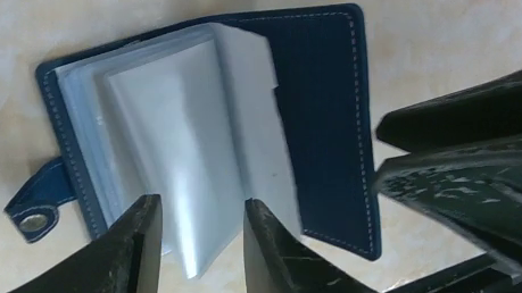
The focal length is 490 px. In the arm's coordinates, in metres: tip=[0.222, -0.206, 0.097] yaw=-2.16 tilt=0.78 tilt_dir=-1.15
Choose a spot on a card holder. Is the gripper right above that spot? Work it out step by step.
Card holder: pixel (313, 34)
Where the gripper would land: (120, 157)
Error right in the picture ≈ 0.060 m
Error up in the picture ≈ 0.052 m
Picture right, in the arm's axes = (cos(yaw), sin(yaw)) = (cos(-2.16), sin(-2.16)) = (-0.556, -0.831)
Picture up, in the arm's axes = (-sin(yaw), cos(yaw)) = (0.831, -0.556)
Move = error right * picture right + error up * picture up = 0.060 * (-0.556, -0.831) + 0.052 * (0.831, -0.556) = (0.010, -0.079) m
Goal = tip + move = (0.222, -0.206) + (0.010, -0.079) = (0.232, -0.285) m
Distance to move = sqrt(0.010^2 + (-0.079)^2) = 0.080 m
Lined up (within 0.02 m)? 0.080 >= 0.02, so no
